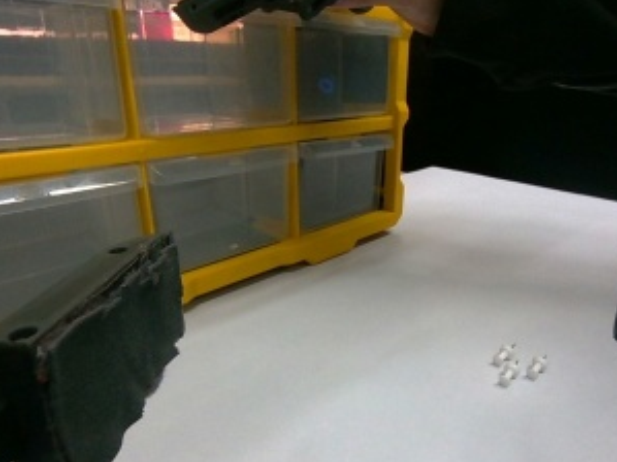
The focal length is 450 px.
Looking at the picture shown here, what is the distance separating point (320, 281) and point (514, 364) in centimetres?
16.1

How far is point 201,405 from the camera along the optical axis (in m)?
0.237

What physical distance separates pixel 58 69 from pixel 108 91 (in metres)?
0.025

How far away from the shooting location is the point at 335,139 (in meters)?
0.384

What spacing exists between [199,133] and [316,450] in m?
0.208

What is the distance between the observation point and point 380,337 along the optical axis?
29.0cm

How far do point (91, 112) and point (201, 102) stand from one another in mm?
67

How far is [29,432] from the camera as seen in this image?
0.188 ft

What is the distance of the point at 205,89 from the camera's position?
304 millimetres

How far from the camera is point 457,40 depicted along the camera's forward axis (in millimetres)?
323

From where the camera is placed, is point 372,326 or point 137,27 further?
point 372,326

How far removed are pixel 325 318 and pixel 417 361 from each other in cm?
7.5

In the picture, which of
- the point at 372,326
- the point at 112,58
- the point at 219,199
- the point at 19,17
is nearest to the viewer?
the point at 19,17

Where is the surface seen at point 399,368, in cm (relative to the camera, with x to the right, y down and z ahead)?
(5.4, 8.1, 25.9)

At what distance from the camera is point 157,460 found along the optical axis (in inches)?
8.07

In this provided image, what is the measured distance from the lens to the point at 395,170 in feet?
1.458

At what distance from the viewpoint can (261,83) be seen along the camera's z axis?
1.080 feet

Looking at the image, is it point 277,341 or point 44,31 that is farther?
point 277,341

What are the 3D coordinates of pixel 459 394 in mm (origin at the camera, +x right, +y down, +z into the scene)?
(82, 90, 236)

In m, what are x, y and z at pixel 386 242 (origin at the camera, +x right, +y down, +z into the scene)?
(0.079, 0.011, 0.441)

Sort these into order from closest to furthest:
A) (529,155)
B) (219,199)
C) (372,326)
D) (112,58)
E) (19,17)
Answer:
(19,17) → (112,58) → (372,326) → (219,199) → (529,155)

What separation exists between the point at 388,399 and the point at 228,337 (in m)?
0.113

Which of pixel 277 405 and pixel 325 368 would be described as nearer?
pixel 277 405
